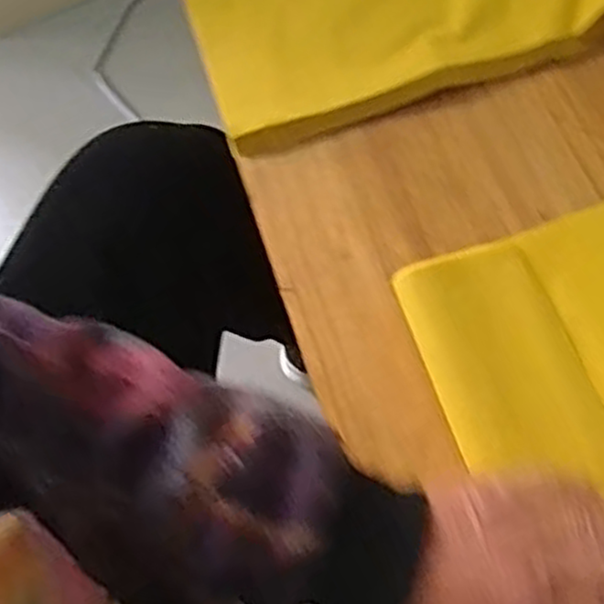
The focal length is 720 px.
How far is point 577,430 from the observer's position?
1.300 feet

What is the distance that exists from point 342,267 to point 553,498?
0.610 ft

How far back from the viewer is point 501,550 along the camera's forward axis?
32.3 centimetres

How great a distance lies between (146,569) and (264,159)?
0.261 m

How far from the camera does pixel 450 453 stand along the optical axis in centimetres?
40.4

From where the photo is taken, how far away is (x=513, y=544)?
0.324 meters

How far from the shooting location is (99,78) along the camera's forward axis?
112.4cm

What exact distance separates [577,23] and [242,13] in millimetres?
241

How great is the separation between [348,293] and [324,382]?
55 mm

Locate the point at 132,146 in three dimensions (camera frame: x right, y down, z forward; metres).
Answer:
(-0.121, -0.114, 0.535)

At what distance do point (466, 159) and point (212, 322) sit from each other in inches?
10.84

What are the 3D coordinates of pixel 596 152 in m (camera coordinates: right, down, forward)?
(0.198, -0.100, 0.451)

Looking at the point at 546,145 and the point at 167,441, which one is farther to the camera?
the point at 546,145

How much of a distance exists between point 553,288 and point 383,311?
10.3 centimetres

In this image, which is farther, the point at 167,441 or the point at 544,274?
the point at 544,274

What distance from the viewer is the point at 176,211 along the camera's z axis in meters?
0.581

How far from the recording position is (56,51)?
3.660 ft

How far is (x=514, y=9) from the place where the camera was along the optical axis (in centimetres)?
47.6

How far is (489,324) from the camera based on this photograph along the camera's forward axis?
412 millimetres

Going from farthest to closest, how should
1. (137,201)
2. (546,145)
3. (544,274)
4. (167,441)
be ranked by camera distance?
(137,201) > (546,145) > (544,274) > (167,441)

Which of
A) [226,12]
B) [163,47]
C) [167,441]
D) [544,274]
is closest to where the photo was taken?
[167,441]

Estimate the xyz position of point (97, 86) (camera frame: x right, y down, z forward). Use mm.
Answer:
(-314, -338, 1139)

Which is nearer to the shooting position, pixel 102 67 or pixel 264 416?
pixel 264 416
